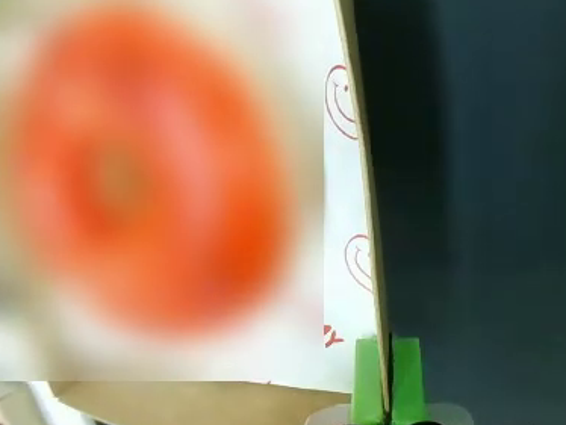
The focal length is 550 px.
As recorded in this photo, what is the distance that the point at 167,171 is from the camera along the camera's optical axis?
0.14 m

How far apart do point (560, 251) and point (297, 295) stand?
91 mm

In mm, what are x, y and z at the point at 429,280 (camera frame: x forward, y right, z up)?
(188, 51, -24)

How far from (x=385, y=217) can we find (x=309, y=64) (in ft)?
0.24

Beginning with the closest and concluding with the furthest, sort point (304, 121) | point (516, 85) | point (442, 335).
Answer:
1. point (304, 121)
2. point (516, 85)
3. point (442, 335)

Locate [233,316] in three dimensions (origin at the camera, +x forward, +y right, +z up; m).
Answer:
(0.150, -0.014, -0.029)

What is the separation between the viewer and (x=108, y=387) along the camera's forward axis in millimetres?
184

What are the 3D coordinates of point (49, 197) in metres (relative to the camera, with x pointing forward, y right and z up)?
(0.149, -0.068, 0.004)

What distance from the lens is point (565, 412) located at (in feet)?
0.61

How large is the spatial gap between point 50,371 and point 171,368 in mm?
43

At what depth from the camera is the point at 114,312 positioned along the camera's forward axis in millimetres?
154

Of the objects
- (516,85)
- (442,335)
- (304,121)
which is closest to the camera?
(304,121)

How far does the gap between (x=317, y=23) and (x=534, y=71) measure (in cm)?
7.2

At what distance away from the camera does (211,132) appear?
0.444 ft

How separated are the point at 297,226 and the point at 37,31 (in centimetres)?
9.1

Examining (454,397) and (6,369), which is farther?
(454,397)

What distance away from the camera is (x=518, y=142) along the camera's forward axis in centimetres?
16.0

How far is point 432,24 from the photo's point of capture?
0.16m

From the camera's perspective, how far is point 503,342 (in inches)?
7.30

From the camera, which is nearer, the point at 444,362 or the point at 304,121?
the point at 304,121

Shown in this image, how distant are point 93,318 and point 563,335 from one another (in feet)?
0.52

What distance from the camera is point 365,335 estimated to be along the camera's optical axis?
14.7 centimetres

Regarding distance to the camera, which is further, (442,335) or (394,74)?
(442,335)
